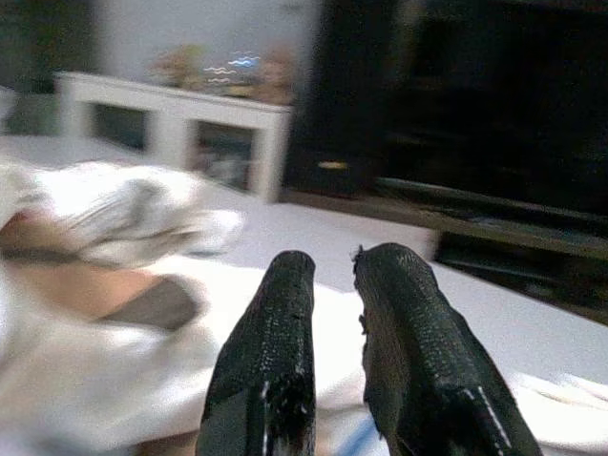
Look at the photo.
**How far does the point at (527,404) lie from the point of view of this shot? Tell me briefly.**
The camera is 33.1 cm from the point at (527,404).

**For my depth test, please say which of the point at (202,237) and the point at (358,276) is the farther object. Tell me briefly.**
That would be the point at (202,237).

**From where this photo was taken, how far away is the point at (228,343)? Tell me briefly.**
It's about 6.9 cm away.

**Find the depth of the point at (443,299). Tell me briefly.**
7.7 cm, roughly.

**Between the point at (527,404) and the point at (202,237), how far is it? Tell me briefly.**
I'd say 39.3 cm.

**Checking: how far is the point at (443,299) from the point at (68,217)? Tell me briefly.**
Straight line: 38.7 cm.

**What's the as-the-crow-flies distance from the point at (228,343) to the point at (358,276)? Tell me briefly.**
Somewhere around 3.9 cm.

